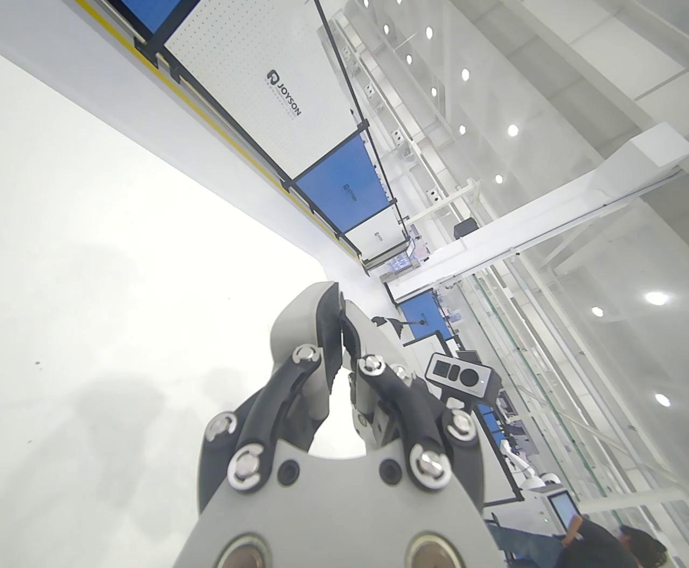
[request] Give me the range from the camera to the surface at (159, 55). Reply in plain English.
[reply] Around 134 centimeters.
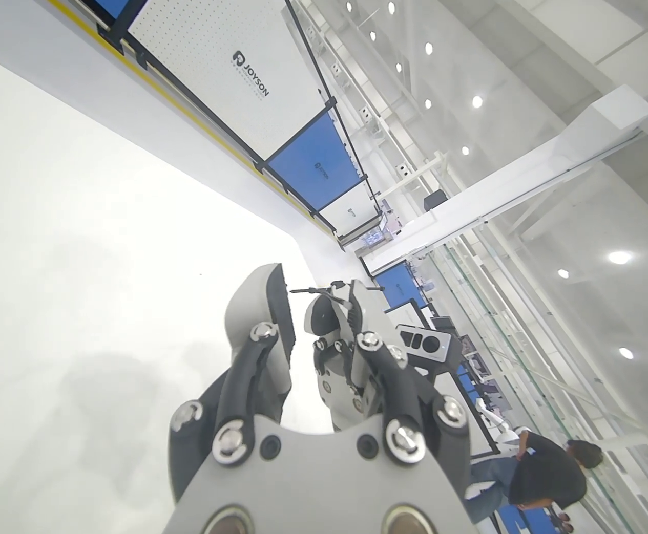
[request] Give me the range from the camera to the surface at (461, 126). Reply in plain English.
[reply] Around 400 centimeters.
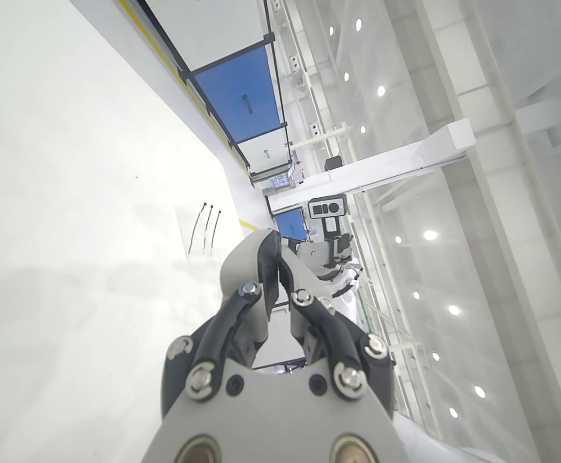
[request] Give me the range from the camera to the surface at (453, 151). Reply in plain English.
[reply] Around 233 centimeters.
